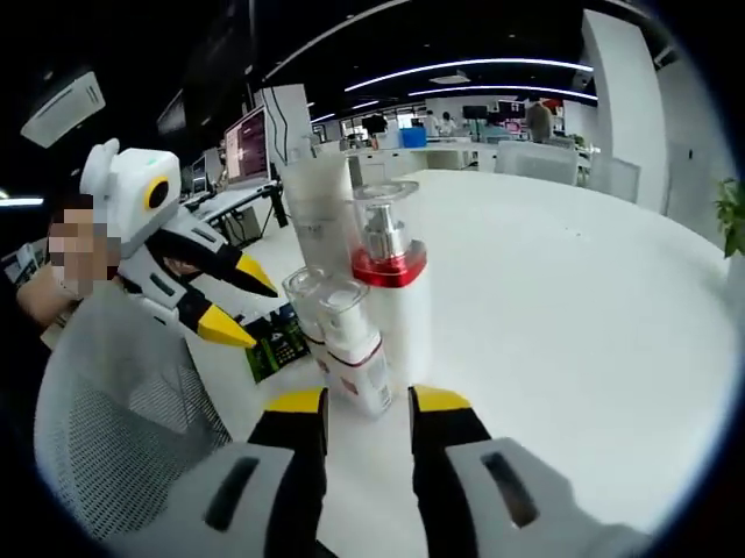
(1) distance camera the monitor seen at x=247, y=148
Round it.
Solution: 62cm
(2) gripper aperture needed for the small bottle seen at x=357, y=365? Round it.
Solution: 3cm
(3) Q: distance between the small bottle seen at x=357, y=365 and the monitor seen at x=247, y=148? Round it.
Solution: 76cm
